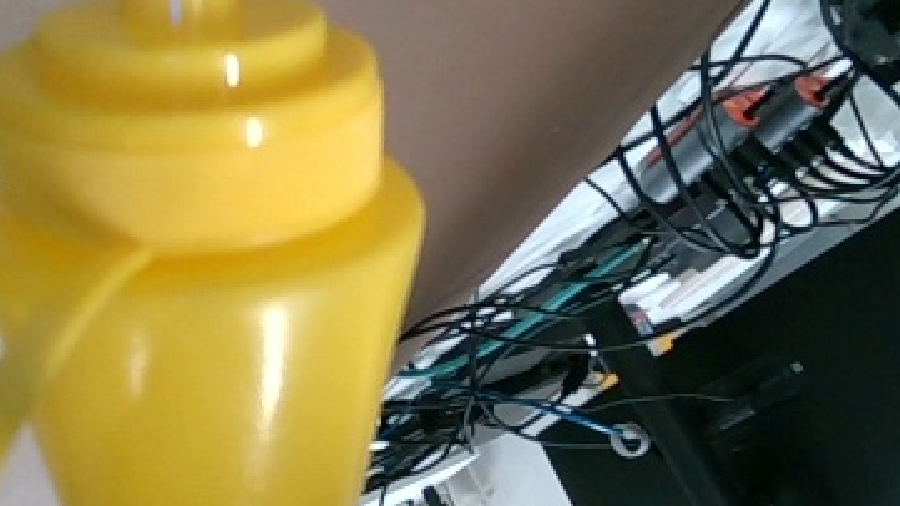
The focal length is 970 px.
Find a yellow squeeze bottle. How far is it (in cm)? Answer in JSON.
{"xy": [193, 118], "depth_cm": 7.5}
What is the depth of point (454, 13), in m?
0.390
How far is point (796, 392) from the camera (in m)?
1.038
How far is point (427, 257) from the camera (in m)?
0.665
